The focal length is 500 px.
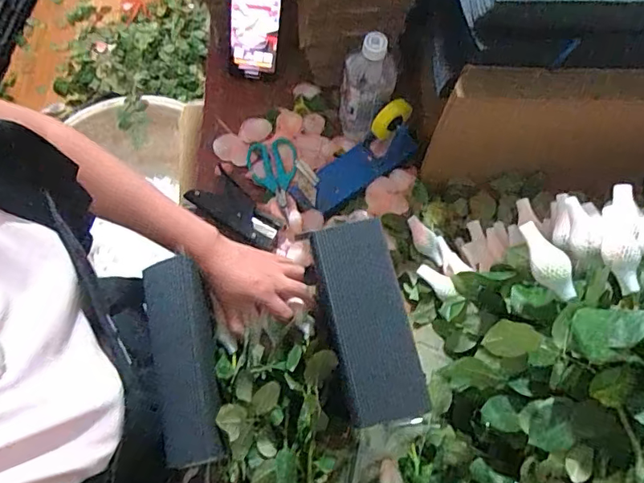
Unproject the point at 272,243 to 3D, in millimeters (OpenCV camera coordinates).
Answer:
(-73, 3, 739)

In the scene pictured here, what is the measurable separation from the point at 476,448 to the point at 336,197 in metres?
0.377

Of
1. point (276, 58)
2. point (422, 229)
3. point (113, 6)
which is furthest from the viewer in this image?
point (113, 6)

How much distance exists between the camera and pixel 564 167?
72.5 cm

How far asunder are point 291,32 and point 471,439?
62.5cm

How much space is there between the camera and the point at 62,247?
0.326 metres

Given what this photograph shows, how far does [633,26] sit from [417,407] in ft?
1.442

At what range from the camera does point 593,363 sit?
47.2cm

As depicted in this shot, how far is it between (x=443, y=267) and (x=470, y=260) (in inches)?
1.52

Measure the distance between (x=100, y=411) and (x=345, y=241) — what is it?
32.7cm

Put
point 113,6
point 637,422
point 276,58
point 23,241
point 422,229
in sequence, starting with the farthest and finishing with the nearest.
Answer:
point 113,6 > point 276,58 > point 422,229 > point 637,422 > point 23,241

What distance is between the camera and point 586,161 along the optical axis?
2.315ft

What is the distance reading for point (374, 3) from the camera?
2.158 ft

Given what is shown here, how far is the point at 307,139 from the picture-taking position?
0.787 m

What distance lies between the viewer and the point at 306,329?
652 mm

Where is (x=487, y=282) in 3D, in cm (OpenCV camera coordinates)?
(19.3, 4.7, 58.3)

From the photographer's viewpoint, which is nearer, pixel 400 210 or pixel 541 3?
pixel 541 3

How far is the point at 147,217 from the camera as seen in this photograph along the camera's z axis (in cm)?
56.4

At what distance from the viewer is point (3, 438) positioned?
222mm

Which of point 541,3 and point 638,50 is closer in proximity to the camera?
point 541,3

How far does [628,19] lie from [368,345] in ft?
1.366

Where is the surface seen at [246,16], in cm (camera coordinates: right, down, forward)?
(-11.2, -33.6, 74.5)

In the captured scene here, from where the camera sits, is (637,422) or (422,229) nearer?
(637,422)
